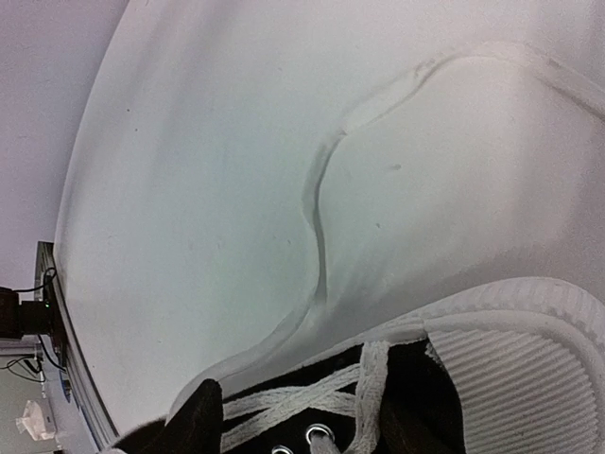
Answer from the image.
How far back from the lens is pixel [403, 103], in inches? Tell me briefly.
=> From where the picture was taken, pixel [403, 103] is about 4.9 in away.
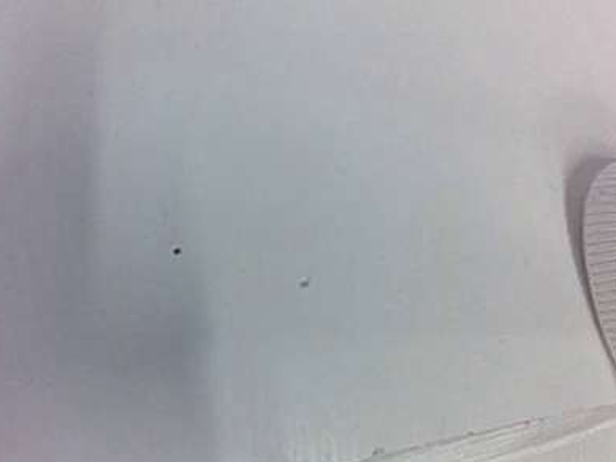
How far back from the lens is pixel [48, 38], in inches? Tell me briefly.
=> From where the picture was taken, pixel [48, 38] is about 8.7 in away.
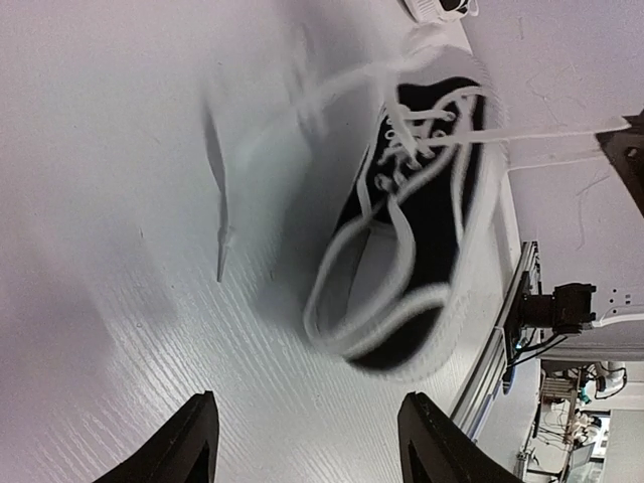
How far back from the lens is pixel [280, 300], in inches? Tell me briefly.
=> From where the picture was taken, pixel [280, 300] is about 7.6 in away.
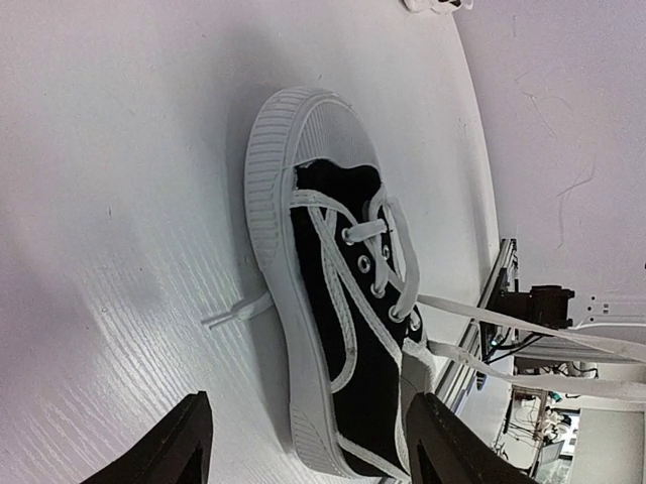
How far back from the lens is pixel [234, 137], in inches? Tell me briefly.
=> From where the picture was taken, pixel [234, 137] is about 6.9 in away.
